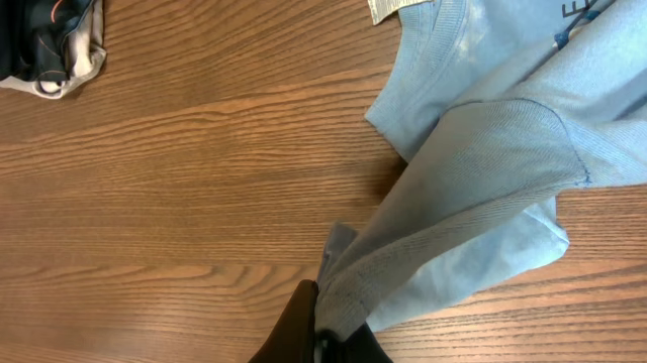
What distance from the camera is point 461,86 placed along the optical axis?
240 mm

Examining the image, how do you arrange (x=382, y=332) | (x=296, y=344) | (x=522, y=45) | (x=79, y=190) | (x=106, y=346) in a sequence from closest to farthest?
(x=296, y=344), (x=522, y=45), (x=382, y=332), (x=79, y=190), (x=106, y=346)

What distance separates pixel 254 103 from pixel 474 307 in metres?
0.253

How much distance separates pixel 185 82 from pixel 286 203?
0.149 m

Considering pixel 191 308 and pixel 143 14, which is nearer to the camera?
pixel 143 14

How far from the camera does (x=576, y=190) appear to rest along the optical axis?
227mm

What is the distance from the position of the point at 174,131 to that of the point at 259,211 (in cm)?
11.8

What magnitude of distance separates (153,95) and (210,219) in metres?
0.135

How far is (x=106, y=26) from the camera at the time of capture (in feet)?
1.066

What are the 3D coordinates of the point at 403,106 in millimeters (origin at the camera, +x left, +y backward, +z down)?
(-60, -253, -59)

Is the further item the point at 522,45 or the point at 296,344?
the point at 522,45

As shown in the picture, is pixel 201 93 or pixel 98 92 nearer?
pixel 201 93

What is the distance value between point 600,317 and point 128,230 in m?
0.443

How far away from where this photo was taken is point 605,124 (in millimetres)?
206

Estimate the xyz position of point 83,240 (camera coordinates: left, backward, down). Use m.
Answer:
(0.293, -0.394, 0.071)

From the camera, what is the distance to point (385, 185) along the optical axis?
27.0 cm

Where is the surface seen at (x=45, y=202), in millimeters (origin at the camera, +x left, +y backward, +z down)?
(345, -402, 25)

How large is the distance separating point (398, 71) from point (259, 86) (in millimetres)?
120

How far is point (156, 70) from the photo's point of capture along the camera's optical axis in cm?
31.6

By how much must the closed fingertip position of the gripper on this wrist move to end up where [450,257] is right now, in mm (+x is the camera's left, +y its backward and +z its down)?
(-96, -152, 23)

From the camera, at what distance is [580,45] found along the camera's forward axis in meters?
0.205

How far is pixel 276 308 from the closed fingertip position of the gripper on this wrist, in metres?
0.251

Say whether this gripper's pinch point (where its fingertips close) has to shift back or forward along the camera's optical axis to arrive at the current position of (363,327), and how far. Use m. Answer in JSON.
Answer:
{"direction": "back", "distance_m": 0.028}

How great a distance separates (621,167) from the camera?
0.207 meters

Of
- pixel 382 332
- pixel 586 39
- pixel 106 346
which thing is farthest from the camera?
pixel 106 346

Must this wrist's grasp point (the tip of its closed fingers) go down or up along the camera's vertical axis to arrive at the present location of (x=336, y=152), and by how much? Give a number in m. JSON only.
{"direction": "up", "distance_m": 0.059}

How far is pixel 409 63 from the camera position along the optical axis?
0.807 ft
